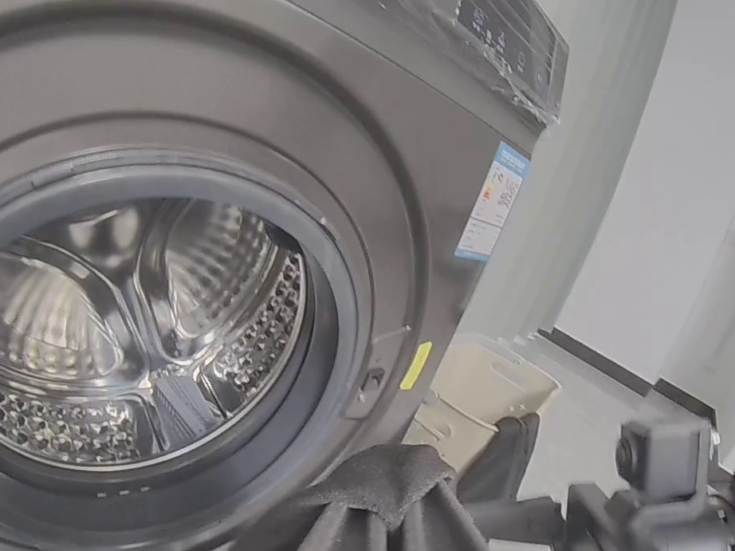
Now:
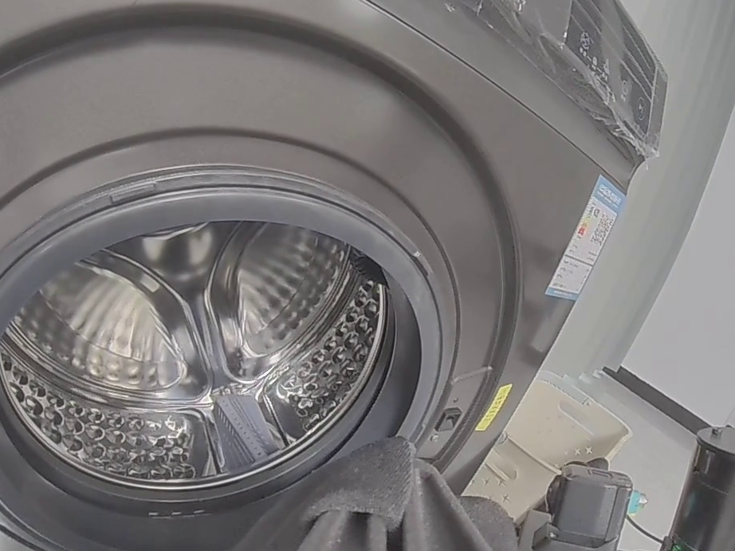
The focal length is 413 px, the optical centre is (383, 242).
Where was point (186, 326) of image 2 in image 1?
[119, 311]
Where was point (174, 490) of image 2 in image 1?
[120, 470]
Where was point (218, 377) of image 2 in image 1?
[154, 360]
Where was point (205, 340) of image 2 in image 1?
[138, 323]
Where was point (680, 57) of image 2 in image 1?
[600, 30]
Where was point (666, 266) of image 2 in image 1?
[592, 230]
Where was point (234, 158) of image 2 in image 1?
[145, 139]
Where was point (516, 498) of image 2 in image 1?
[454, 455]
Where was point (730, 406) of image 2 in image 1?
[661, 360]
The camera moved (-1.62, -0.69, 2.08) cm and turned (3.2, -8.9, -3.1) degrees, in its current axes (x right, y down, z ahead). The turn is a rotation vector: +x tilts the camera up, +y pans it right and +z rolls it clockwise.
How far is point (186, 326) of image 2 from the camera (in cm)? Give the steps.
Match in image 1: (119, 311)
Lens distortion: too large to triangulate
Estimated depth: about 50.8 cm
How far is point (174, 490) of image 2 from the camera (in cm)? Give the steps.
Match in image 1: (120, 470)
Lens distortion: too large to triangulate
Estimated depth: about 32.9 cm
